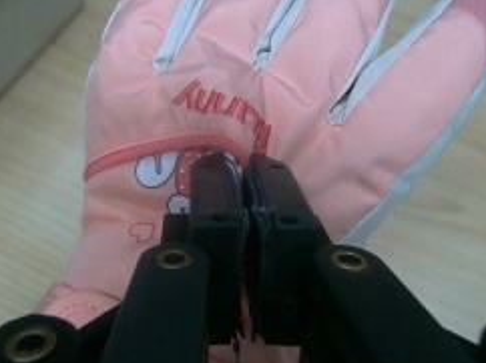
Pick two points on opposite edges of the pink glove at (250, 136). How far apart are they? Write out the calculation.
Actual span ≈ 9.8 cm
Edge pixels: (88, 104), (424, 171)
Apparent span = √((424 − 88)² + (171 − 104)²) = 343 px
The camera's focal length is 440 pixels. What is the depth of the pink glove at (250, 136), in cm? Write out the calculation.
Distance from the camera = focal length × actual span / apparent span = 440 × 9.8 / 343 = 12.6 cm
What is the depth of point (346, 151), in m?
0.118
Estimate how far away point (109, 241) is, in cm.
11.1
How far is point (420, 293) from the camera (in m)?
0.244
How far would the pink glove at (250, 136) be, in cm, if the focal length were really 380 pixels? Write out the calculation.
Distance from the camera = focal length × actual span / apparent span = 380 × 9.8 / 343 = 10.9 cm
